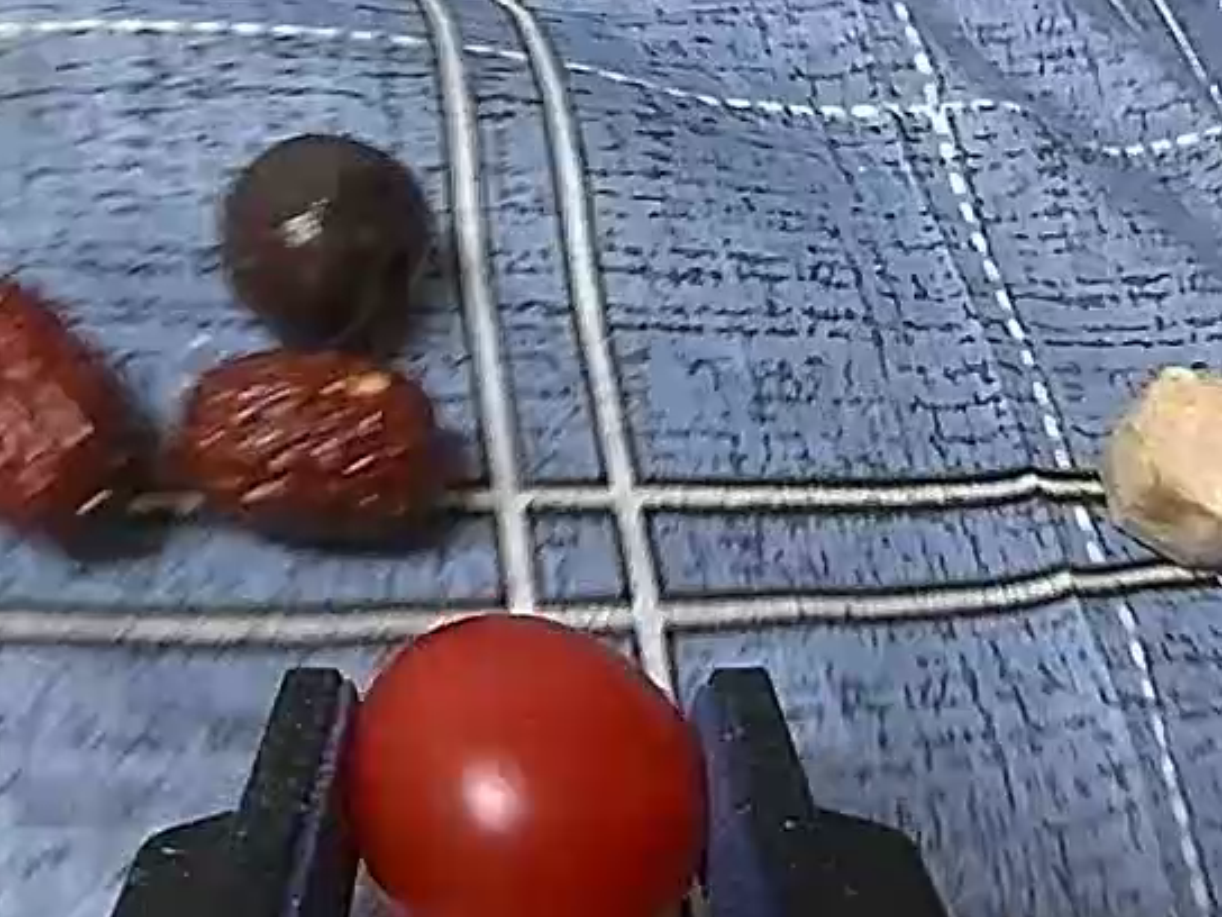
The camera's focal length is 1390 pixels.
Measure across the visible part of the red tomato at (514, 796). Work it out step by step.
True size ≈ 2.8 cm
Opposite edges: (396, 902), (645, 681)
Apparent size = sqrt((645 - 396)^2 + (902 - 681)^2) = 333 px
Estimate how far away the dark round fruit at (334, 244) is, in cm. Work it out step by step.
True size ≈ 2.5 cm
Opposite edges: (223, 213), (419, 268)
Apparent size = sqrt((419 - 223)^2 + (268 - 213)^2) = 204 px
Distance = focal length * true size / apparent size = 1390 * 2.5 / 204 = 17.0 cm
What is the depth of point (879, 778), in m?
0.155
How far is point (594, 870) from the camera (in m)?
0.104
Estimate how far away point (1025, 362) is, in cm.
20.0
